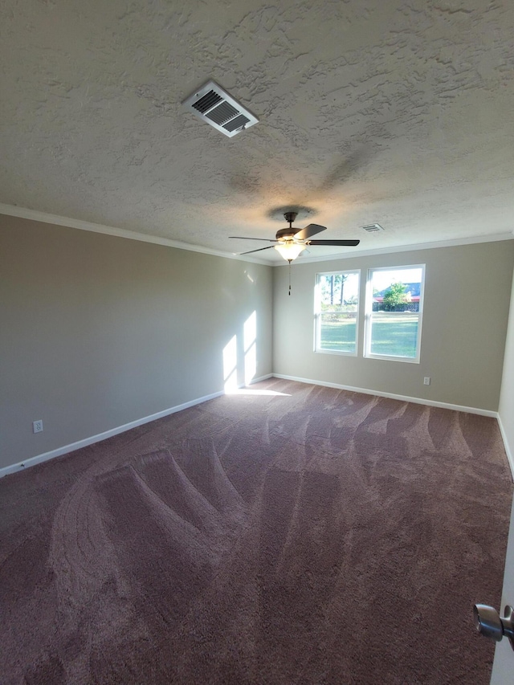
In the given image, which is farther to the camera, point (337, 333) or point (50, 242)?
point (337, 333)

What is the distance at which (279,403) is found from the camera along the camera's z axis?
461 centimetres

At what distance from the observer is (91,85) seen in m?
1.21

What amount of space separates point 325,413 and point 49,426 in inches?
135

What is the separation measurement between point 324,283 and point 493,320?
2.65 m

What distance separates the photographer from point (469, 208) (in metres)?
2.73

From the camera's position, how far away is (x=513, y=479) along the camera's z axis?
2551 mm

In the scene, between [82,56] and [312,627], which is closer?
[82,56]

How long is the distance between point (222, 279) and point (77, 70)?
12.1 feet

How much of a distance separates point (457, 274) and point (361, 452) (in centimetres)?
299

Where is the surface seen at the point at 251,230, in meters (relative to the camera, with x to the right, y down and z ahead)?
(-0.07, -1.41, 3.51)

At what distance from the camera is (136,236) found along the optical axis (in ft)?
11.7

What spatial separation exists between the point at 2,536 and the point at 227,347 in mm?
3592

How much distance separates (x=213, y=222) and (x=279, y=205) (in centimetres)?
89

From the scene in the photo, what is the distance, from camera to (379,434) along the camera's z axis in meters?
3.47

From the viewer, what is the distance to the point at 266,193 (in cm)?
236

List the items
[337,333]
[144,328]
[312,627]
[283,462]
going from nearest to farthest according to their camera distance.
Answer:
[312,627]
[283,462]
[144,328]
[337,333]

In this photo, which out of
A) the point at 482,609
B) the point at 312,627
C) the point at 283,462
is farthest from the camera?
the point at 283,462

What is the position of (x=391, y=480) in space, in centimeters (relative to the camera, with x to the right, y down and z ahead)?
(123, 126, 256)

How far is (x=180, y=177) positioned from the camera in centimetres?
206

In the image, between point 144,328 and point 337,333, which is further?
point 337,333

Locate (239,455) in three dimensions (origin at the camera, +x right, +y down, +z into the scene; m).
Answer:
(-0.18, 1.21, 2.99)

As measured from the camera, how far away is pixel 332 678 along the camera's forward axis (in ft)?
3.91
